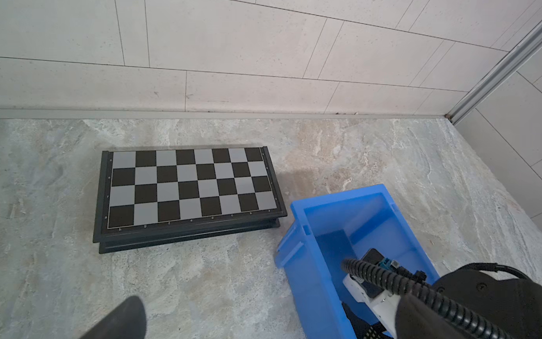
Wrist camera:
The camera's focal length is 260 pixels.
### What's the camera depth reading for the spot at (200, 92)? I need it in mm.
Roughly 492 mm

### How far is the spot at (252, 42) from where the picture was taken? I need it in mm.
Roughly 437 mm

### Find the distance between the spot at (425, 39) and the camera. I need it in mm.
Roughly 532 mm

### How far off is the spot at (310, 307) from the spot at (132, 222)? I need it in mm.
Roughly 235 mm

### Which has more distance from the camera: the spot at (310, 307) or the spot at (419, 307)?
The spot at (310, 307)

